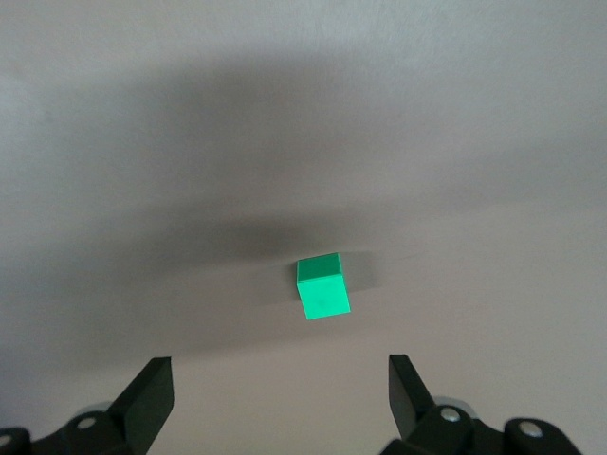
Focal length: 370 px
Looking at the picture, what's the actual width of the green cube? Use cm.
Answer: 3.5
